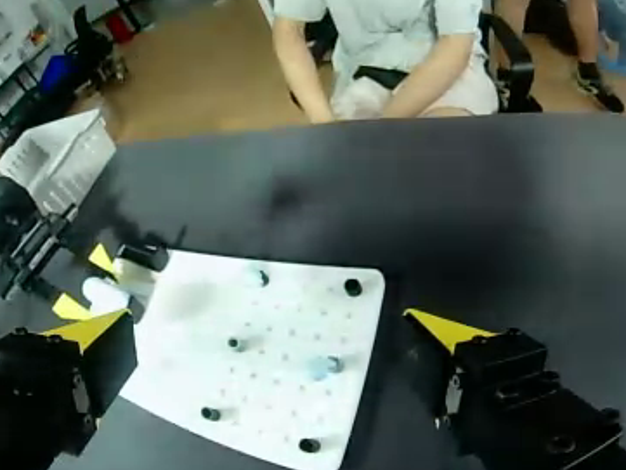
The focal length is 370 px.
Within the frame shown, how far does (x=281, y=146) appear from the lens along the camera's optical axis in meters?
0.418

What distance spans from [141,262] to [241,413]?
0.189 meters

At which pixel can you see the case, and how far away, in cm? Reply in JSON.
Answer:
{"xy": [104, 292], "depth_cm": 29.6}

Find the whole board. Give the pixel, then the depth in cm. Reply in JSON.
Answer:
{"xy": [267, 377], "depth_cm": 26.1}

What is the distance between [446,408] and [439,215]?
0.796ft

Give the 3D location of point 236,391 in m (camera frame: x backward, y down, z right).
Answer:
(-0.261, 0.122, -0.056)

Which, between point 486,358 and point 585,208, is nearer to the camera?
point 486,358

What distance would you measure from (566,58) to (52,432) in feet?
6.720

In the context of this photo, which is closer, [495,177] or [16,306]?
[495,177]

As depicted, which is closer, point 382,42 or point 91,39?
point 382,42

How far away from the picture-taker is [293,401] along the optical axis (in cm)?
24.5

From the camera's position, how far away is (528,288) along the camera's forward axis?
239 mm

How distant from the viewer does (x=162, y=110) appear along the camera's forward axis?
7.246ft

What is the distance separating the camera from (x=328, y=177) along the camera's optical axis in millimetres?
366

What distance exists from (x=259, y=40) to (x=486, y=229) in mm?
2581

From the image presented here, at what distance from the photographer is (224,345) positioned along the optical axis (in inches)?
11.27

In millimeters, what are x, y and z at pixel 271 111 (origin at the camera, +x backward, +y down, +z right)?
(-1790, -626, -208)

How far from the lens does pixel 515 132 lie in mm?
319

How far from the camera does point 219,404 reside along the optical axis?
0.844 ft
